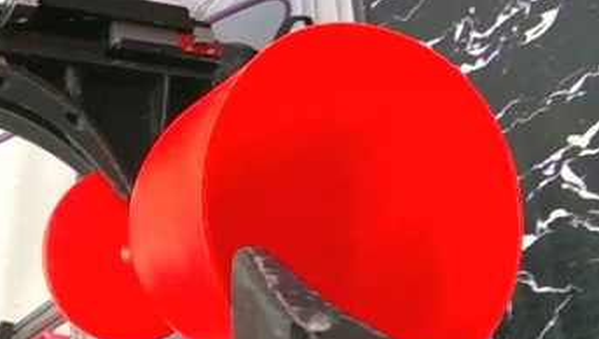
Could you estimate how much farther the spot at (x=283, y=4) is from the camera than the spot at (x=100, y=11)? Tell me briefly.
0.495 metres farther.
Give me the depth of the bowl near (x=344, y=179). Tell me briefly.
Looks like 0.185 metres.
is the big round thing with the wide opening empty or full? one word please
empty
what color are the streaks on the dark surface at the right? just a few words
white streaks
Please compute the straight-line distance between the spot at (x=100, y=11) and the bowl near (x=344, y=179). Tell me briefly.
It comes to 0.151 metres.
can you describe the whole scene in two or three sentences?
a big, bright red, cup-like object fills most of the view with its wide opening facing the camera, and another rounded red shape is behind it on the left. black mechanical parts are at the upper left, and a dark pointed finger sticks up at the bottom. on the right there's a dark surface with a marble-like pattern.
